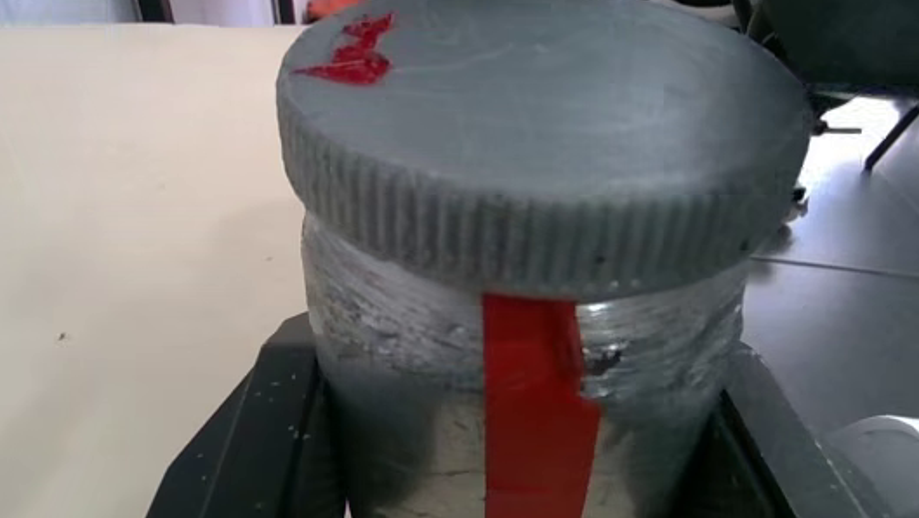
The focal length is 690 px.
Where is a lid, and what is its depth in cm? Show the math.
Position in the image: (539, 131)
Edges: (280, 122), (802, 160)
Size in the image = √((802 - 280)² + (160 - 122)²) = 523 px
True size ≈ 4.6 cm
Depth = focal length × true size / size in the image = 690 × 4.6 / 523 = 6.1 cm
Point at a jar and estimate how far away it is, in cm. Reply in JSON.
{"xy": [528, 435], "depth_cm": 6.1}
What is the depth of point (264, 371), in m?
0.074
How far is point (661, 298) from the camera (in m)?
0.057
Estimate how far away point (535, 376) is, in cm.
5.8
